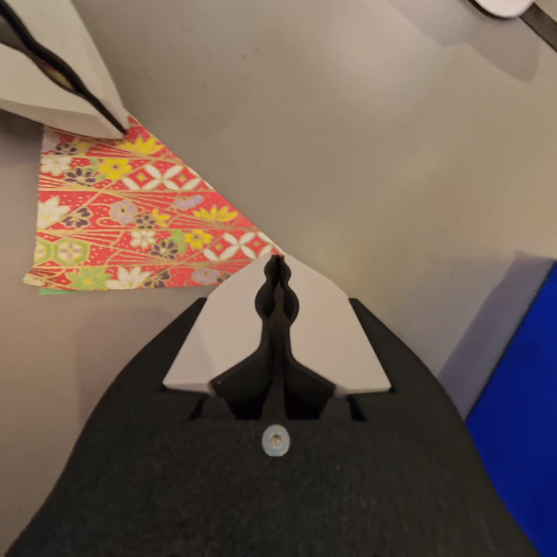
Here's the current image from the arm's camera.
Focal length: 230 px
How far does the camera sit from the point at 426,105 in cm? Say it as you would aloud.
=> Seventeen centimetres
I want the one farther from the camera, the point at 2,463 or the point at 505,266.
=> The point at 505,266
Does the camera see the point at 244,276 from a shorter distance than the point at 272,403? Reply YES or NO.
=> YES
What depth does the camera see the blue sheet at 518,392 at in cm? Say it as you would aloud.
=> Thirteen centimetres
